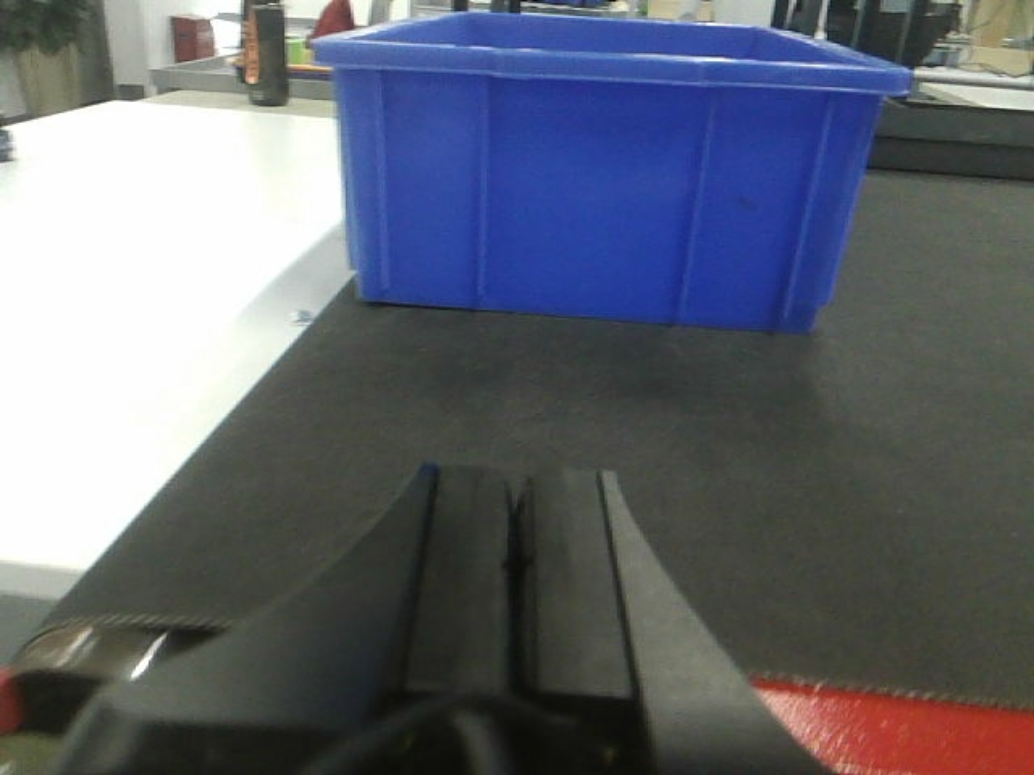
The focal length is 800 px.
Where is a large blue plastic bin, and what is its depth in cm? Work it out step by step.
Position in the image: (554, 165)
Endpoints: (343, 148), (859, 186)
Size in the image = sqrt((859 - 343)^2 + (186 - 148)^2) = 517 px
True size ≈ 32.0 cm
Depth = focal length * true size / size in the image = 800 * 32.0 / 517 = 49.5 cm
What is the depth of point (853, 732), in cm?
24.8
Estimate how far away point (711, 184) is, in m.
0.49
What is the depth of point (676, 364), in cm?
48.8
